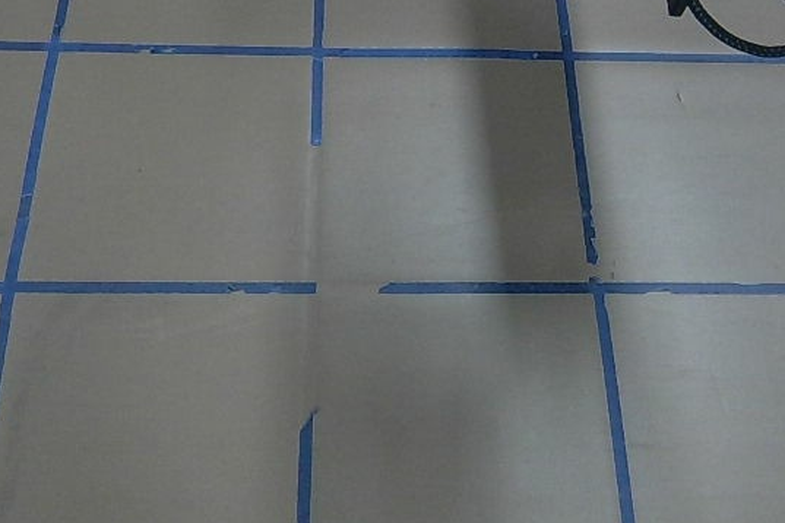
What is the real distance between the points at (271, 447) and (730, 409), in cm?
36.8
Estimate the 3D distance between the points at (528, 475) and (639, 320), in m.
0.163
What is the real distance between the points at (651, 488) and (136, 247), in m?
0.459
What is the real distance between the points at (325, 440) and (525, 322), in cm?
19.0
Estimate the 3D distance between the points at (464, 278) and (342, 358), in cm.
12.2
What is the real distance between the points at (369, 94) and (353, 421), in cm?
30.2
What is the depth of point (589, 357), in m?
0.832
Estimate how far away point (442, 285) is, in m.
0.861
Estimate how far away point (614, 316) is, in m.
0.854
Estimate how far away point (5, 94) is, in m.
0.935
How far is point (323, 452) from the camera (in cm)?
78.7
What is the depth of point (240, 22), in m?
0.988
